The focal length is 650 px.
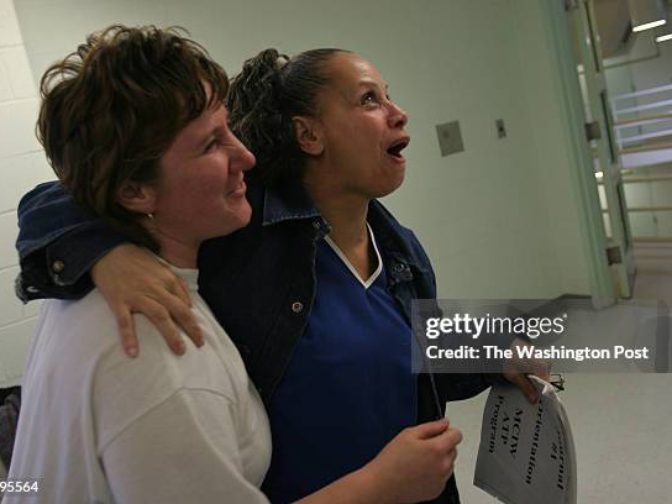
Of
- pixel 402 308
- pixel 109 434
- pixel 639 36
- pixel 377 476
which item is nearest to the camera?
pixel 109 434

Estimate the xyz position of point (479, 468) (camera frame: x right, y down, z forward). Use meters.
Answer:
(0.30, 0.46, 1.36)

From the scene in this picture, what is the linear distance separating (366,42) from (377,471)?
2.84m

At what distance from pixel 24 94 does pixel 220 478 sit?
2.05m

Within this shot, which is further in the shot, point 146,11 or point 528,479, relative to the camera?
point 146,11

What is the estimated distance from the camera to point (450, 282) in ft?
12.4

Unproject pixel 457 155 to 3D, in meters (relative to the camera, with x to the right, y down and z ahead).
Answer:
(0.72, -0.57, 3.83)

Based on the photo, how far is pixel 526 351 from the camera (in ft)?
4.27

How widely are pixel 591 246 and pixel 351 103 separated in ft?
10.8

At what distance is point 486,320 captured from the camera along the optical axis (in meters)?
1.38

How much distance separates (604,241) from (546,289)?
1.60 ft

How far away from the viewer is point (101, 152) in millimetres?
851

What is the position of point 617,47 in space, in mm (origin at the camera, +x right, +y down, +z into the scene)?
(2421, -1761, 5554)

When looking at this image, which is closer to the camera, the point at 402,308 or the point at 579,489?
the point at 402,308

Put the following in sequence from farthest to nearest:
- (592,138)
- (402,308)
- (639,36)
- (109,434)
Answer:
(639,36) → (592,138) → (402,308) → (109,434)

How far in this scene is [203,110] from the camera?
90 cm

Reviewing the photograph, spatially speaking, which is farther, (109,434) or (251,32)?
(251,32)

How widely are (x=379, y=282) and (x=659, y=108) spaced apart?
9.03m

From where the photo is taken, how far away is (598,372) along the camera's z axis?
347 centimetres

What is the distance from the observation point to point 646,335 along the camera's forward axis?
9.53 ft

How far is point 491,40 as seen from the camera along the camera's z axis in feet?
13.1

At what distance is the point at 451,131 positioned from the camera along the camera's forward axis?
12.4 feet

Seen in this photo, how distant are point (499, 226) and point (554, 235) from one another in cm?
50
